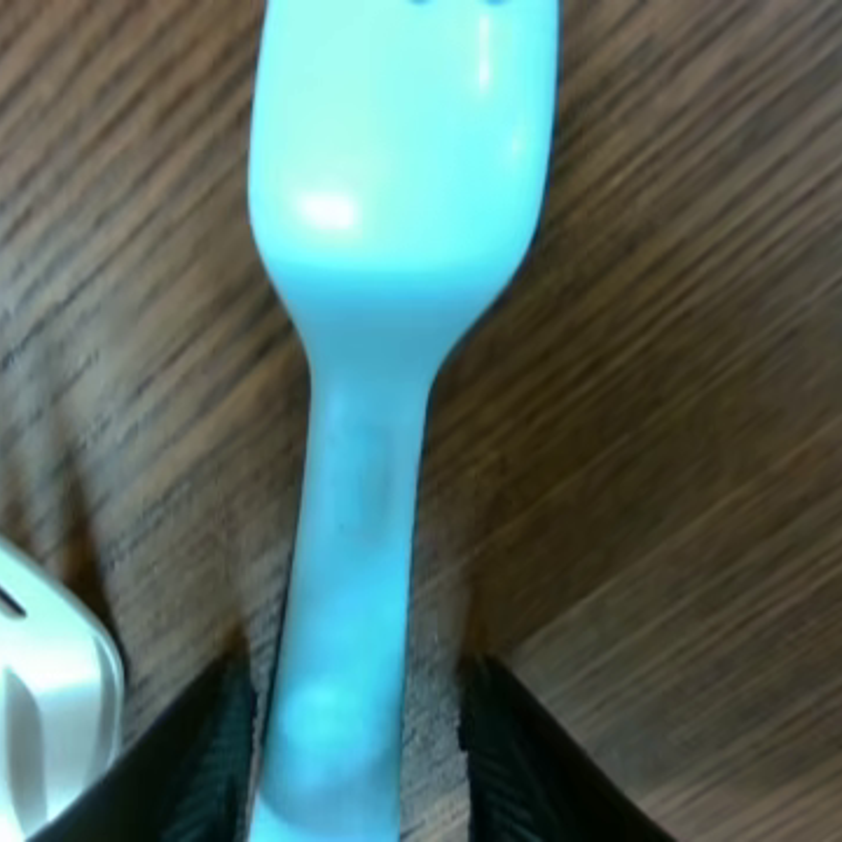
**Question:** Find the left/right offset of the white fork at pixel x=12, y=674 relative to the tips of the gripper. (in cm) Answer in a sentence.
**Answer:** Taken left-right from the claw, the white fork at pixel x=12, y=674 is located 4.2 centimeters to the left.

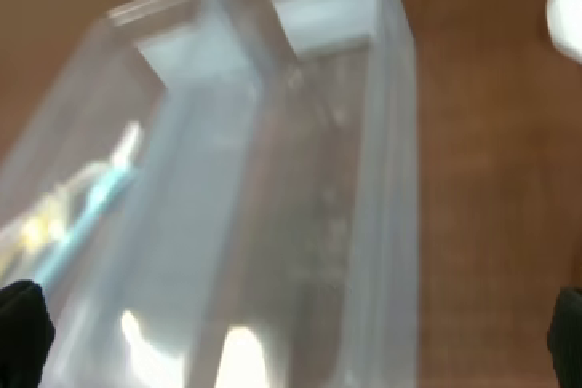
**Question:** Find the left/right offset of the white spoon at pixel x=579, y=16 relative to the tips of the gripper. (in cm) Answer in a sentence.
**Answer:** Taken left-right from the claw, the white spoon at pixel x=579, y=16 is located 17.9 centimeters to the right.

